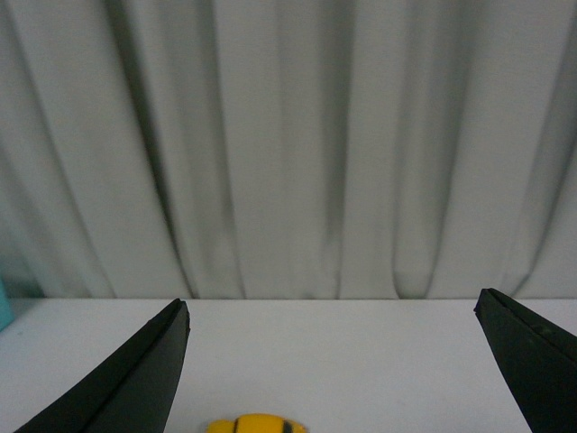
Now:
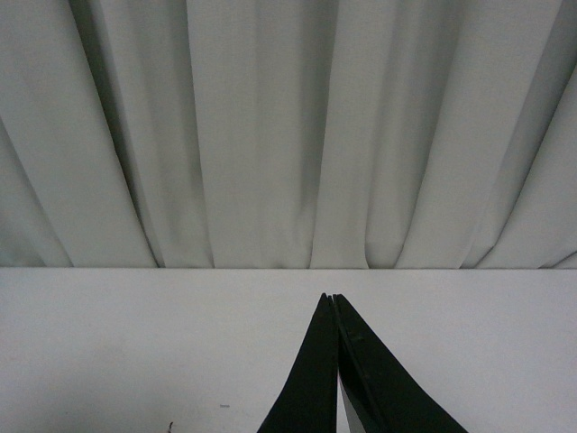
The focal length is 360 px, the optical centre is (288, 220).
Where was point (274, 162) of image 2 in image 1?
[300, 195]
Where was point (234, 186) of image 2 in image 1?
[263, 218]
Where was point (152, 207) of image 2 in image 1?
[188, 240]
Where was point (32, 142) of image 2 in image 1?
[85, 182]
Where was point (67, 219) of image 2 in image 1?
[112, 252]
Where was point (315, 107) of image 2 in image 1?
[337, 142]
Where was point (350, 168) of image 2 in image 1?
[373, 197]
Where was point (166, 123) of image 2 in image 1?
[201, 161]
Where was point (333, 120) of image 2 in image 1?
[354, 153]
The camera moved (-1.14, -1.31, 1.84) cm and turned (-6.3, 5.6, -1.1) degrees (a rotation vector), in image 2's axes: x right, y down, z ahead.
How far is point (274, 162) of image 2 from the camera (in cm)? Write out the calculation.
In image 1: (300, 195)
Lens distortion: small
With the camera's turn undone = (300, 195) rotated by (6.3, -5.6, 1.1) degrees = (266, 155)
Shift in x = 266 - 274 = -8 px, too small to triangulate
Depth by eye ≈ 43.0 cm
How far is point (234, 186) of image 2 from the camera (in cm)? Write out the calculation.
In image 1: (263, 218)
Lens distortion: small
With the camera's turn undone = (263, 218) rotated by (6.3, -5.6, 1.1) degrees = (227, 177)
Shift in y = 177 - 186 = -9 px, too small to triangulate
Depth by eye ≈ 44.4 cm
